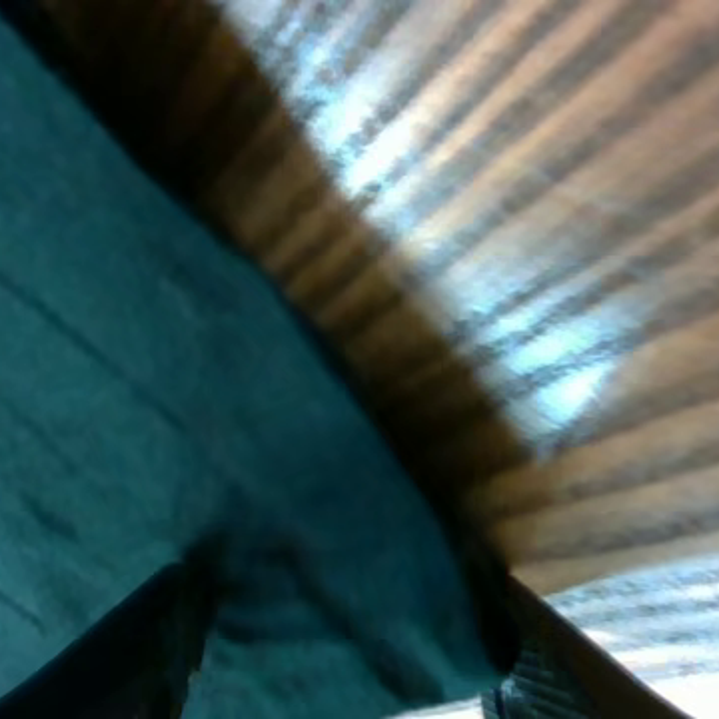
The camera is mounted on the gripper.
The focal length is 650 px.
Please say distance from gripper finger tip until the cloth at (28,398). I need it in centimeters. Return JSON.
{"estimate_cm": 5.5}
